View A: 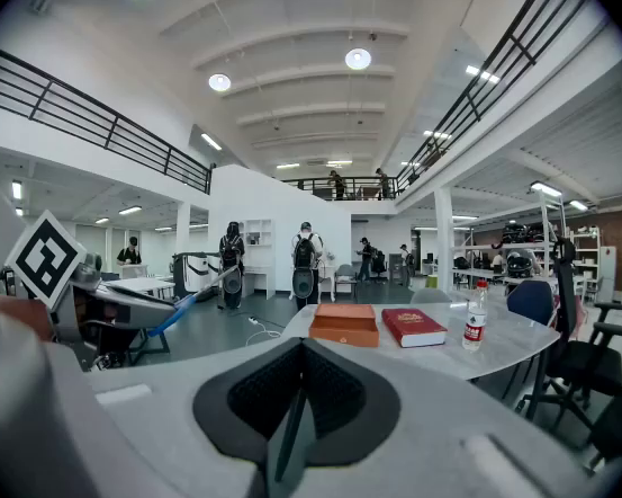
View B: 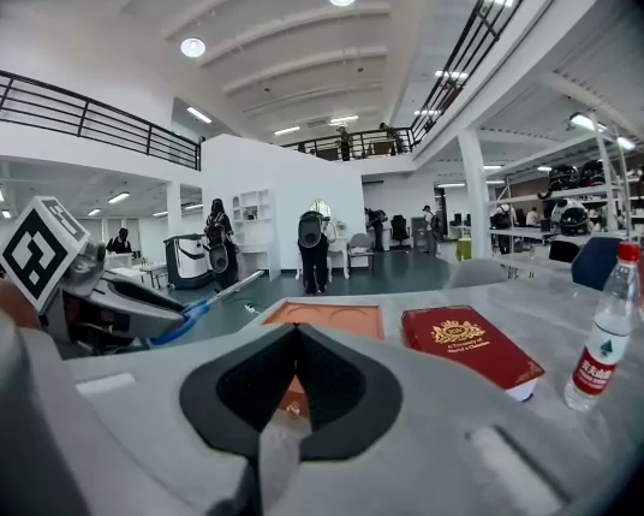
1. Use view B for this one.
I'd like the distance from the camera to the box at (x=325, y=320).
The camera is 1.3ft from the box at (x=325, y=320).
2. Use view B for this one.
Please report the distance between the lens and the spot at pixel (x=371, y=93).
About 13.8ft.
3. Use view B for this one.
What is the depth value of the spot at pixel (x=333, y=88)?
13.3ft, roughly.
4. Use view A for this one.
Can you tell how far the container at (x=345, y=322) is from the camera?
Roughly 2.1ft.
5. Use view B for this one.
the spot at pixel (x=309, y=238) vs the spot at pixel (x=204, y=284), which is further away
My answer is the spot at pixel (x=204, y=284).
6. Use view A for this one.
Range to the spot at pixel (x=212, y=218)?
I'd say 14.0ft.
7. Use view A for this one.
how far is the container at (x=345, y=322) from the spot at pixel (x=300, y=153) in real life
roughly 22.2ft
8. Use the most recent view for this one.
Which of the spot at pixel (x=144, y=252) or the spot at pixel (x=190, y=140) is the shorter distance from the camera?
The spot at pixel (x=190, y=140) is nearer the lens.
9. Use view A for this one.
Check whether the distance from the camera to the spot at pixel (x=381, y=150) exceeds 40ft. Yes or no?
No
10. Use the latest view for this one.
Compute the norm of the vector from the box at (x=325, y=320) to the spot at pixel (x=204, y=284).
It's about 11.9ft.
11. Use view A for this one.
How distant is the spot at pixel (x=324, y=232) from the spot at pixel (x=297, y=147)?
I'd say 13.5ft.
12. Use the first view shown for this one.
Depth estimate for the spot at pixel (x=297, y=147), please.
Maybe 19.3ft.
